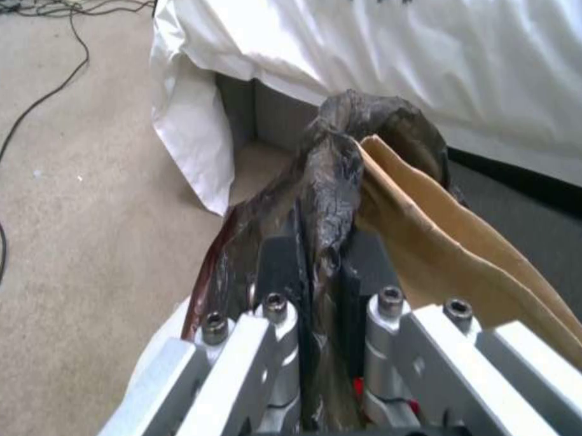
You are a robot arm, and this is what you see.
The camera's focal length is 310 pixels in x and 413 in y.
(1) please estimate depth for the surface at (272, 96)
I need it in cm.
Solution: 84.9 cm
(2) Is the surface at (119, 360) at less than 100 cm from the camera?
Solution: yes
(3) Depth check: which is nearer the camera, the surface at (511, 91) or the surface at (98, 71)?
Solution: the surface at (511, 91)
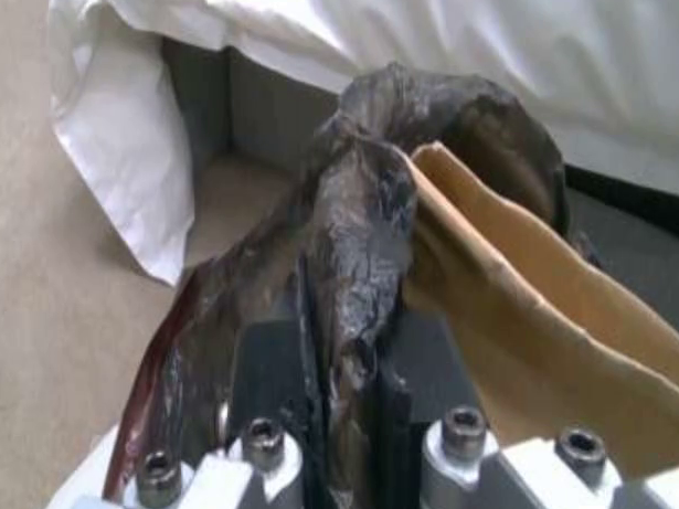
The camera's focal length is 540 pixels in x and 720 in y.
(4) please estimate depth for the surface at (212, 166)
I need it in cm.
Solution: 94.1 cm
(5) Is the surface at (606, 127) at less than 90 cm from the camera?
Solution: yes
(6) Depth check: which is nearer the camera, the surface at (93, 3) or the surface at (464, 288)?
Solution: the surface at (464, 288)
